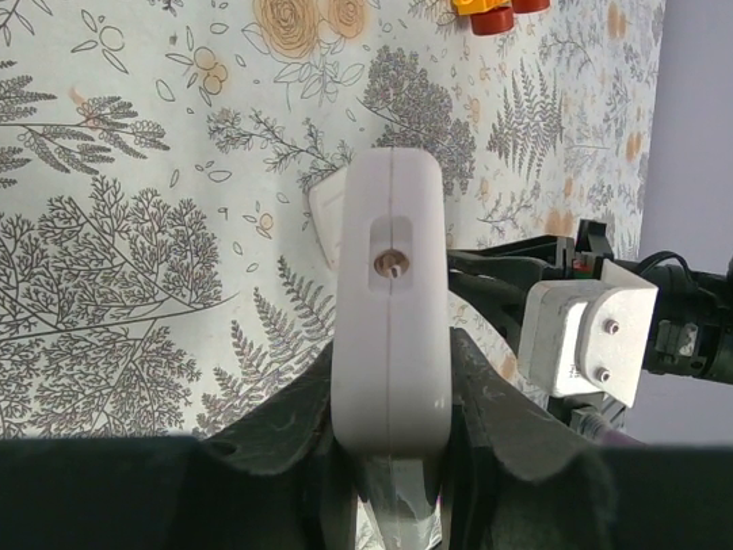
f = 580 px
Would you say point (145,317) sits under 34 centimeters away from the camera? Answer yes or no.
yes
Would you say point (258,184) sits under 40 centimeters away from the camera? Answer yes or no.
yes
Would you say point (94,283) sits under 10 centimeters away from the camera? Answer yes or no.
no
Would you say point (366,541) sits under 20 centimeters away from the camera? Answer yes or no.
no
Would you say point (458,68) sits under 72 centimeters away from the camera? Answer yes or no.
yes
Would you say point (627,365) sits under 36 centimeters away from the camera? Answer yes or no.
yes
